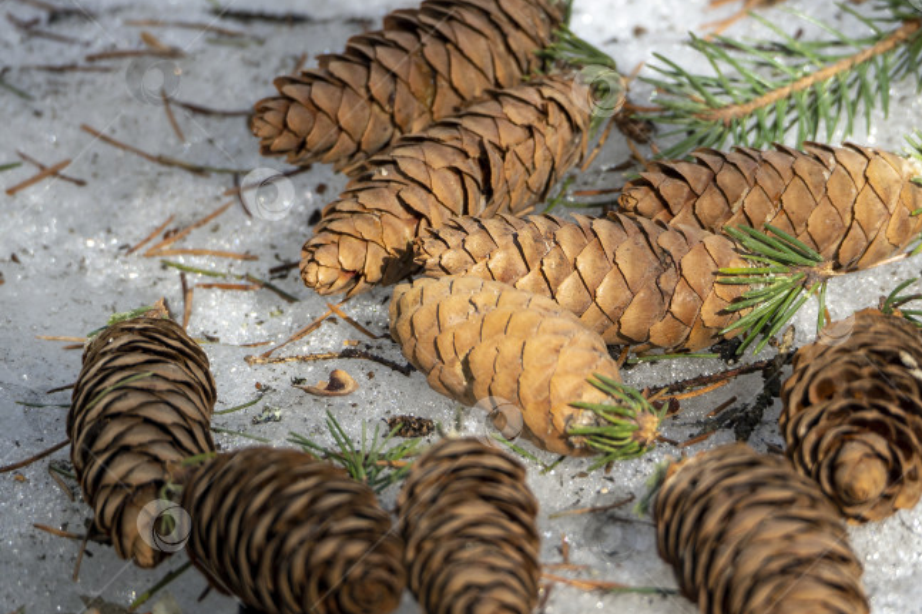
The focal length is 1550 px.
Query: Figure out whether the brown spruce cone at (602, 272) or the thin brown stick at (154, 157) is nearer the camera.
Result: The brown spruce cone, it seems.
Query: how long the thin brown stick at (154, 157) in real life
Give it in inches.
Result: I'd guess 1.6 in.
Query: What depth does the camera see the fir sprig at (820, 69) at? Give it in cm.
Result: The depth is 36.8 cm.
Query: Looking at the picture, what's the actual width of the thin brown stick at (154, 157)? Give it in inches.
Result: Just about 0.1 in.
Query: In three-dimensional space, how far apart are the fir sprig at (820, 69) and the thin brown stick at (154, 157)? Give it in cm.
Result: I'd say 16.6 cm.
